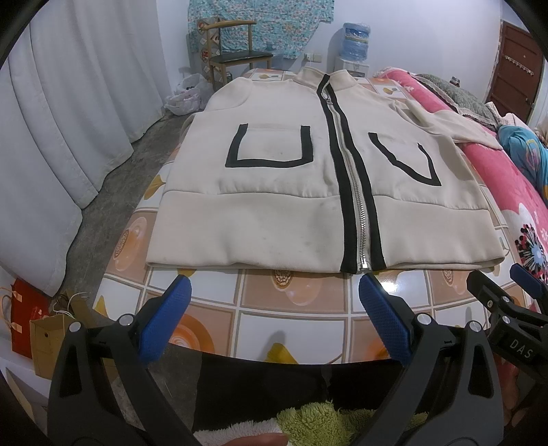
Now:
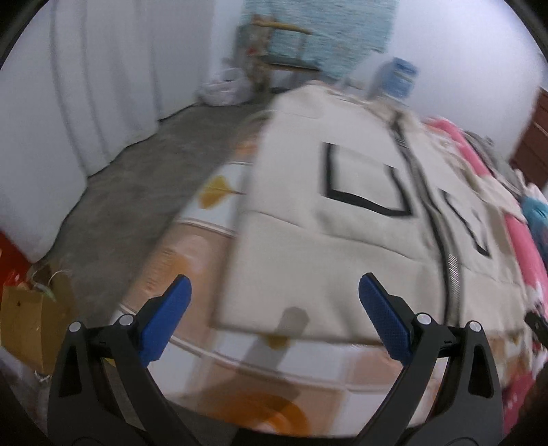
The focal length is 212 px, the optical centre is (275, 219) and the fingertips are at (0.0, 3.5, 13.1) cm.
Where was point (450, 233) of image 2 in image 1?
[364, 169]
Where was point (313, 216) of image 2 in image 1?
[214, 183]
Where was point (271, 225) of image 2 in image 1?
[177, 196]
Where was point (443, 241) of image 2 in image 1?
[350, 177]
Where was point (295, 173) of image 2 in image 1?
[205, 156]
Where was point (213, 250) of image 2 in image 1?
[148, 223]
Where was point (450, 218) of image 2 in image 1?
[371, 155]
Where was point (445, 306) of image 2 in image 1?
[350, 235]
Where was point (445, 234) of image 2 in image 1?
[355, 170]
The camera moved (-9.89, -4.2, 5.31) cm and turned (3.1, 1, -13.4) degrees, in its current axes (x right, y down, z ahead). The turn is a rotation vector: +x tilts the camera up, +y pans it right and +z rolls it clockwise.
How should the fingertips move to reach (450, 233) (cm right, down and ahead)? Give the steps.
Same point in image 1: (364, 169)
Lens distortion: too large to triangulate
Depth ~ 20.2 cm
Right of the camera ~ 22.6 cm
Down from the camera ~ 1.8 cm
Offset = (right, down, depth) - fingertips = (22.6, 1.8, 20.2) - (0.0, 3.5, 13.1) = (22.6, -1.7, 7.1) cm
Between the fingers? no
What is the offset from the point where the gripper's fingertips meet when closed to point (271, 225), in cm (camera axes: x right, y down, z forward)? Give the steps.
Same point in image 1: (177, 196)
Lens distortion: too large to triangulate
Depth ~ 16.4 cm
Right of the camera = (x - centre x) * depth / focal length = (271 - 275) * 16.4 / 212 = -0.3 cm
Down from the camera = (y - centre y) * depth / focal length = (225 - 219) * 16.4 / 212 = 0.5 cm
Offset = (right, down, depth) - fingertips = (-0.3, 0.5, 16.4) - (0.0, 3.5, 13.1) = (-0.3, -3.0, 3.3) cm
Between the fingers? no
